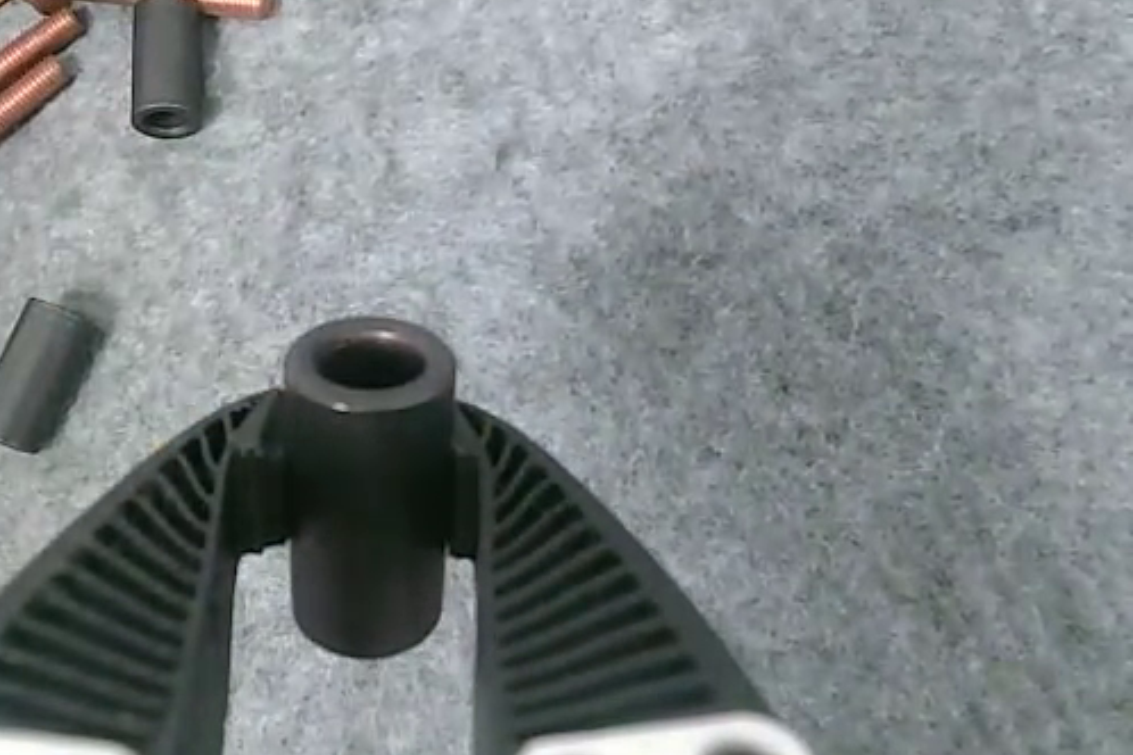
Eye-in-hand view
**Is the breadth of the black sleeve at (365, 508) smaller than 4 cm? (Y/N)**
Y

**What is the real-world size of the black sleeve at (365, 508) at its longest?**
approximately 4.2 cm

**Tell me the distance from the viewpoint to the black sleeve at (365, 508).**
approximately 11.8 cm

